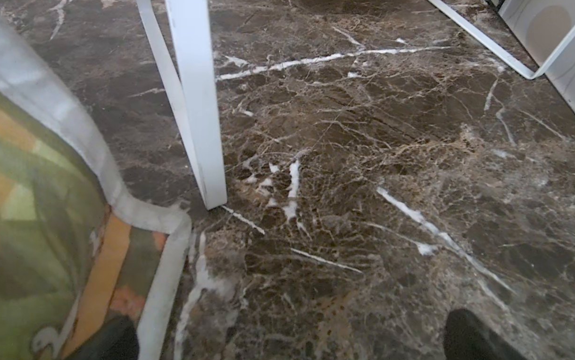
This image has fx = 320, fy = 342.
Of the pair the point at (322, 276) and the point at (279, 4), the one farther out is the point at (279, 4).
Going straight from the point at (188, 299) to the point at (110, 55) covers 19.5 cm.
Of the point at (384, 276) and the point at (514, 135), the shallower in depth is the point at (384, 276).
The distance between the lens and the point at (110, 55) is 24.8 cm.
